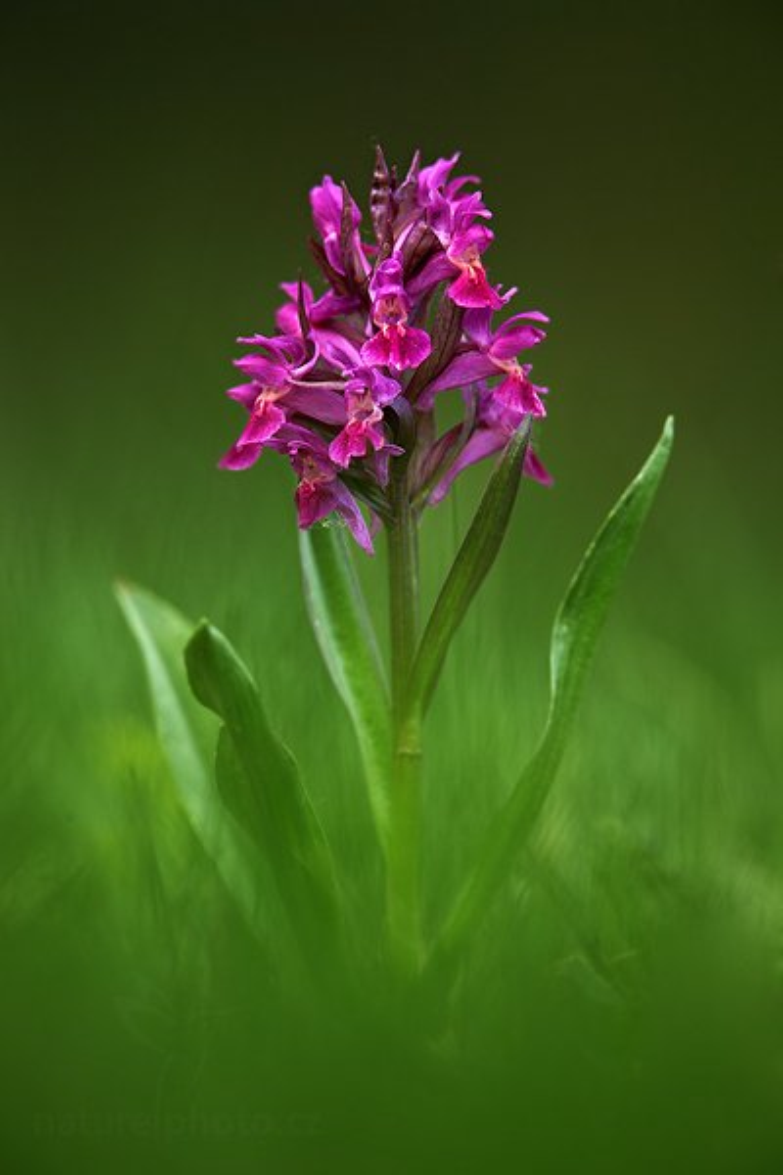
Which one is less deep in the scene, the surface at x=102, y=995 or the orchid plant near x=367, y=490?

The surface at x=102, y=995.

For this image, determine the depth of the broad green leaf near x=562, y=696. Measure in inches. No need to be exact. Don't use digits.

Fifteen inches.

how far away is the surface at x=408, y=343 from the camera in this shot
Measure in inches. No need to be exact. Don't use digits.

Fifteen inches.

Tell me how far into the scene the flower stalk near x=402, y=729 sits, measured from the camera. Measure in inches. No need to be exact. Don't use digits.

Fifteen inches.

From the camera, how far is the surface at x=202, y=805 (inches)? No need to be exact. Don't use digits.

Sixteen inches.

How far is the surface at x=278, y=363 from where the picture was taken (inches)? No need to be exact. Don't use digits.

Fifteen inches.

